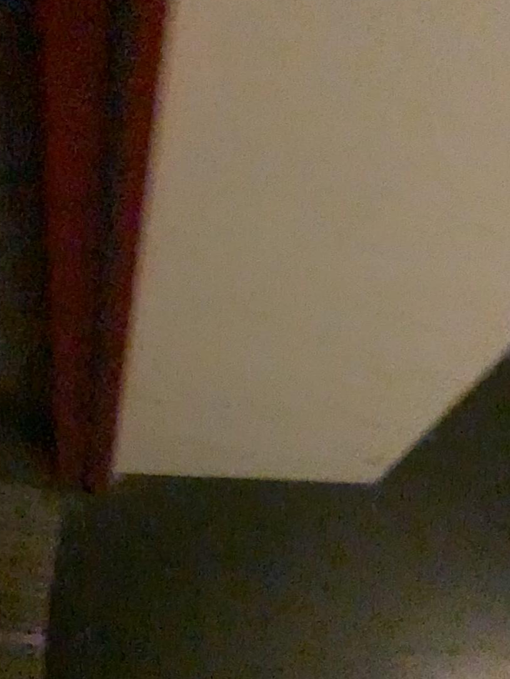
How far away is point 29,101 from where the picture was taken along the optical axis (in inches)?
24.0

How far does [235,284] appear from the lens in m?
0.70

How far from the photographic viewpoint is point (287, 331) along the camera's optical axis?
0.78 m

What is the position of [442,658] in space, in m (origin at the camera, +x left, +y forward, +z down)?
(-0.21, 1.11, 0.35)

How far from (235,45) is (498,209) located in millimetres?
215

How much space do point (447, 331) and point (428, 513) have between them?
45 cm

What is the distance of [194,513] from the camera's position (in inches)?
44.3

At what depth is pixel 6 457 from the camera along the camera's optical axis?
111 cm

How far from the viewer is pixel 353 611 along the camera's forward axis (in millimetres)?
1111

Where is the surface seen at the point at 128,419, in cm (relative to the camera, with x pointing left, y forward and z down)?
(13, 98, 8)

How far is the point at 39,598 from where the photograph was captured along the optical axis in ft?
3.49

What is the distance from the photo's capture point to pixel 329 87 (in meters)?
0.51

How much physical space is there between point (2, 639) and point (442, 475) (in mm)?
533

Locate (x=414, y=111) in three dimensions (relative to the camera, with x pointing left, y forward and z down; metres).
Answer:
(-0.09, 0.53, -0.12)

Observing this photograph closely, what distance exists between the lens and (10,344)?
2.80ft
